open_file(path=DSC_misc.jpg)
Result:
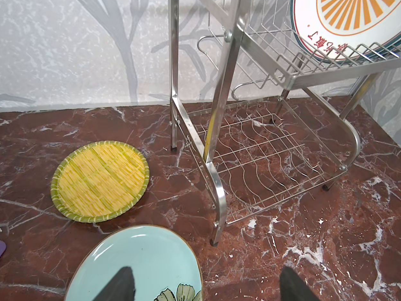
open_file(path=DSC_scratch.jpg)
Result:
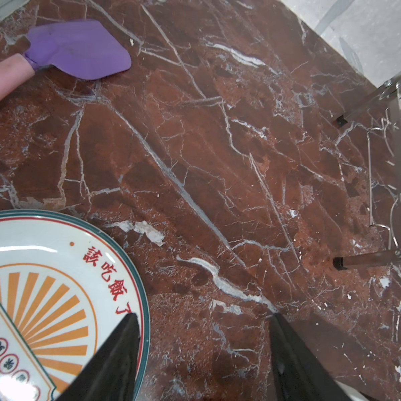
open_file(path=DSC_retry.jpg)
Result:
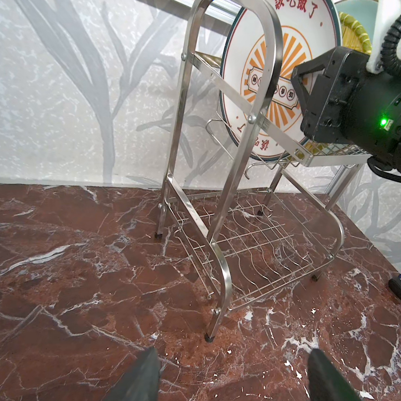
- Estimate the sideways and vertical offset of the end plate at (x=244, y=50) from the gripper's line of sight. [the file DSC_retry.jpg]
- 1.5 cm right, then 13.1 cm up
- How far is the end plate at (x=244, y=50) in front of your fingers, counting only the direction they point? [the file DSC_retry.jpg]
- 34.3 cm
